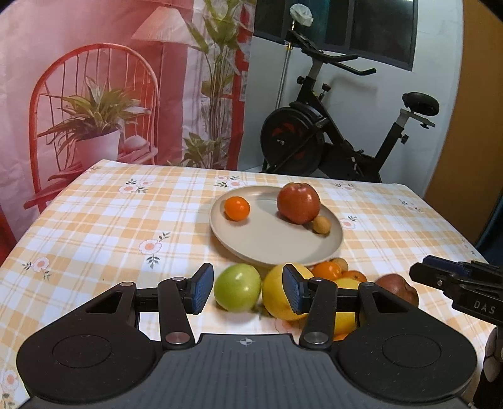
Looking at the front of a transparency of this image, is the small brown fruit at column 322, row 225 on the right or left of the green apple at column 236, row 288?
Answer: right
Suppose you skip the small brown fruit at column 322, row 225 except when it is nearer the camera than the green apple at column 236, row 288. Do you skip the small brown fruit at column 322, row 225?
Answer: yes
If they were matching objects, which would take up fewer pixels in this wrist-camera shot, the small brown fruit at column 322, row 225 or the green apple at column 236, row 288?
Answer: the small brown fruit
